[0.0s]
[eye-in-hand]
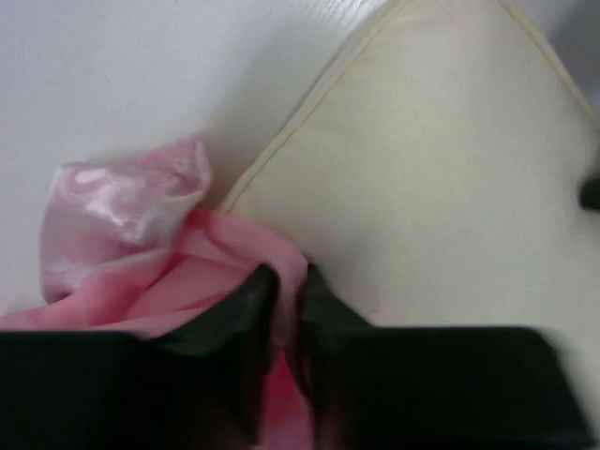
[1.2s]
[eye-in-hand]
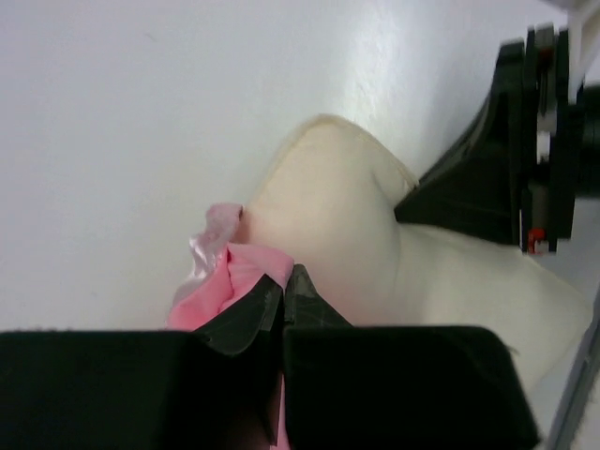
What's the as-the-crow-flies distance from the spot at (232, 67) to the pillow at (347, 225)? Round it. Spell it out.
Nineteen centimetres
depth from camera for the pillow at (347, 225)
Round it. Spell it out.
Twenty-eight centimetres
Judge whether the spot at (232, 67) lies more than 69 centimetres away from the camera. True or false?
False
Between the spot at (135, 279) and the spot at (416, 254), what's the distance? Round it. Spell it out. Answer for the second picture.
Thirty centimetres
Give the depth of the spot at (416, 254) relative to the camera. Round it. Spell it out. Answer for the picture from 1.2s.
Twenty-nine centimetres
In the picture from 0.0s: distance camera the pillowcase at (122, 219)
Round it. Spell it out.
Fifteen centimetres
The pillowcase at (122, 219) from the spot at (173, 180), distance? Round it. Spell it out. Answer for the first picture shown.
Three centimetres
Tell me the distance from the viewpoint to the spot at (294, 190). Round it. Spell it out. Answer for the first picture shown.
Eighteen centimetres
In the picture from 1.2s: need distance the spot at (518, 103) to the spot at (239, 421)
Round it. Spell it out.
Seventeen centimetres
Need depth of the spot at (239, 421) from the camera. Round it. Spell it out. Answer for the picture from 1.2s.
Six centimetres
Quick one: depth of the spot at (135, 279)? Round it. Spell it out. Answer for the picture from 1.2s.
Forty-one centimetres
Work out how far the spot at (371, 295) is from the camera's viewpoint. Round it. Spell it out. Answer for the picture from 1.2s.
Twenty-nine centimetres
